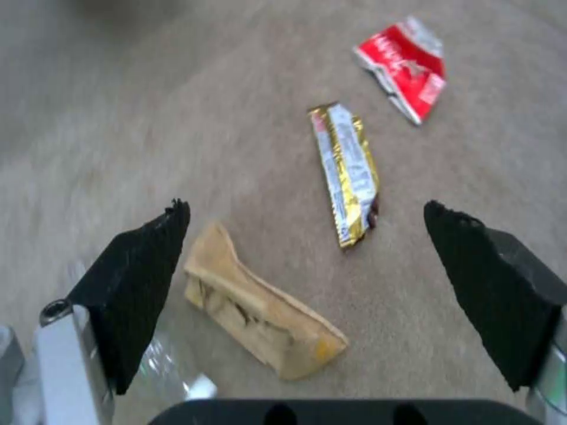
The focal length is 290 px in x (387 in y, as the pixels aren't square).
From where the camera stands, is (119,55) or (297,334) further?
(119,55)

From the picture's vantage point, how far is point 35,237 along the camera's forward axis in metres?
0.36

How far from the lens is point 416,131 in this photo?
1.578ft

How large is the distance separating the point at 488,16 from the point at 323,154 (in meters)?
0.52

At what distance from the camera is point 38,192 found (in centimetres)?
38.2

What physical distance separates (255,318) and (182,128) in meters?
0.27

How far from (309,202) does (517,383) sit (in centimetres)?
33.2

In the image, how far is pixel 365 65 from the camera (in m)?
0.53

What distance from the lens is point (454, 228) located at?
10.4 centimetres

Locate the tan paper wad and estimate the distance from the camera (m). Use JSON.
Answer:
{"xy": [260, 306], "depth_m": 0.277}

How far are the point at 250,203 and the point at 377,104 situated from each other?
0.27 metres

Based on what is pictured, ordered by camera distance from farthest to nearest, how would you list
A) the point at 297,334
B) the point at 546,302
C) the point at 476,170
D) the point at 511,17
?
the point at 511,17 → the point at 476,170 → the point at 297,334 → the point at 546,302

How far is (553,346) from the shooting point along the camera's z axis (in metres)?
0.07

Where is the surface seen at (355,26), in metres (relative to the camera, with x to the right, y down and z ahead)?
(0.150, -0.290, 0.591)

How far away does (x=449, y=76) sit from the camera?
1.797 feet

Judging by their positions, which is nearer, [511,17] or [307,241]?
[307,241]

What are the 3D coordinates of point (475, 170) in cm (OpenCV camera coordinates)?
(30.8, -5.2, 45.6)

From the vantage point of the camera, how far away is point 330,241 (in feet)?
1.27
